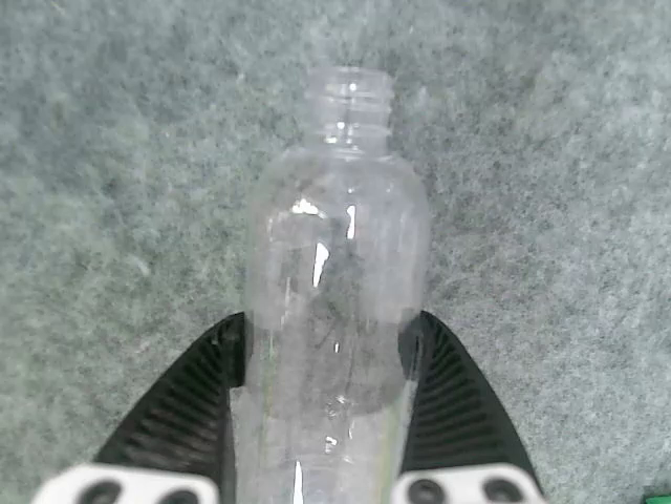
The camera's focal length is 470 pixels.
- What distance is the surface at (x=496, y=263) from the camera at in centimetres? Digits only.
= 15.4
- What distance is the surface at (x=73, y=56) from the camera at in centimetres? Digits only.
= 11.8
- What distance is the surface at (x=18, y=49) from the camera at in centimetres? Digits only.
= 11.7
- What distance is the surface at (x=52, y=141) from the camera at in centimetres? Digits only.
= 12.2
